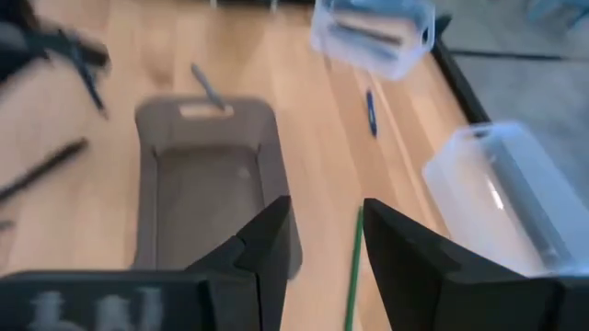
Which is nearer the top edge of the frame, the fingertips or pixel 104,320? The fingertips
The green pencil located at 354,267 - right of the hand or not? Yep
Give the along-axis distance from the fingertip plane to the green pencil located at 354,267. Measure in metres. 0.182 metres
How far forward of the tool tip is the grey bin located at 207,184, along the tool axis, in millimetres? 224 millimetres
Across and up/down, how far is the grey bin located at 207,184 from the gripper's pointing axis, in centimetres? 11.2 centimetres to the left, 9.0 centimetres down
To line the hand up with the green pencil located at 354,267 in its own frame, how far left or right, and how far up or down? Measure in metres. 0.058 metres to the right, 0.174 metres down
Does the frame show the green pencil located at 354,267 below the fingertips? Yep
